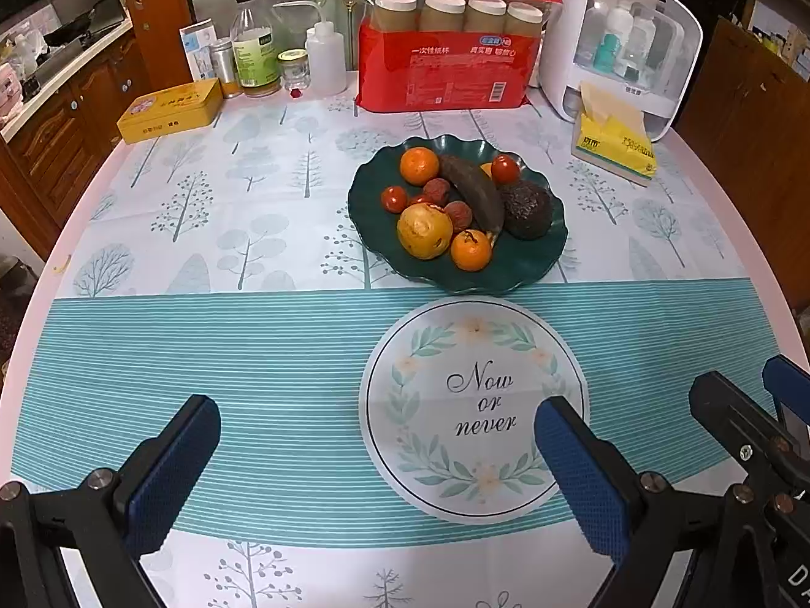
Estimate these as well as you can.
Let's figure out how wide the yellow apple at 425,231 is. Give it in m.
0.055 metres
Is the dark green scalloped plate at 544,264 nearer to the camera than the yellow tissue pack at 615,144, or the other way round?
The dark green scalloped plate
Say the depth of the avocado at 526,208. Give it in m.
0.349 metres
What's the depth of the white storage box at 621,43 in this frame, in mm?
443 millimetres
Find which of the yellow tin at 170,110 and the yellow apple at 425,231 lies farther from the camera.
The yellow tin
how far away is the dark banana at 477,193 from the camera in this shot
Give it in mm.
361 millimetres
